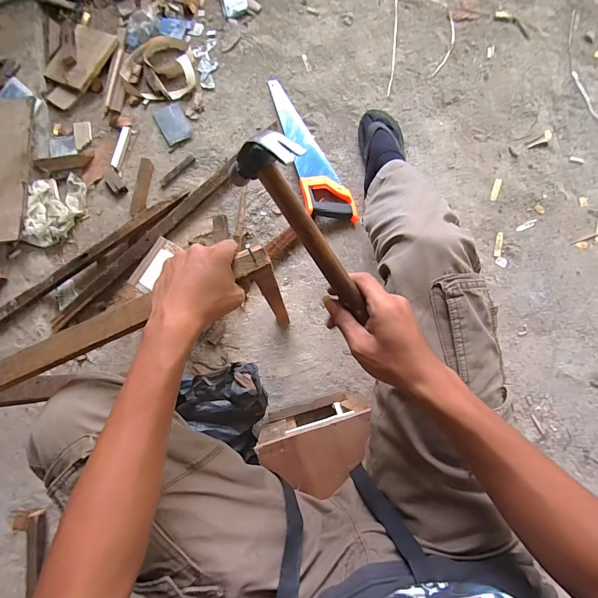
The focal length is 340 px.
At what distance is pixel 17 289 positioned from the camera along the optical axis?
2.535ft

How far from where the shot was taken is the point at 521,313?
0.78m

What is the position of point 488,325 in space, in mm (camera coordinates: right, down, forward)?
(222, 31, 405)

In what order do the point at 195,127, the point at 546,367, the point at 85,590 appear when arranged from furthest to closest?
the point at 195,127 → the point at 546,367 → the point at 85,590

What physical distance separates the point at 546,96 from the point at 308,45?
624 millimetres

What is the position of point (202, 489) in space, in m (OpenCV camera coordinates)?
(-0.112, 0.222, 0.394)

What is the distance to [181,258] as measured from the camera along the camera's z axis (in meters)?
0.36

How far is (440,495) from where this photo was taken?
0.39 metres

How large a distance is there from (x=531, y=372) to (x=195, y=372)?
0.74 m

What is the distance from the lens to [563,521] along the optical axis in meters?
0.28

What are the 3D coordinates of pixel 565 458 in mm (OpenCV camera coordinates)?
(556, 333, 725)

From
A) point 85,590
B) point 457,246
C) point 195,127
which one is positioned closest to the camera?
point 85,590

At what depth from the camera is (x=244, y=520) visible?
39.1 cm

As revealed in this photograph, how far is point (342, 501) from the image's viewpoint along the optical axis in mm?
475

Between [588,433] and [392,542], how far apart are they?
61.7 centimetres

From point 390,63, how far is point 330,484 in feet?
3.26

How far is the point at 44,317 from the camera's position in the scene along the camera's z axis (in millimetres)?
771

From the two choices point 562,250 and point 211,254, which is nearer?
point 211,254

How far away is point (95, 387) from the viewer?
397 mm

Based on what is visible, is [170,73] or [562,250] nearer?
[562,250]

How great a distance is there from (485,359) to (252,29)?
101.2cm

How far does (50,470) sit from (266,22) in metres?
1.10
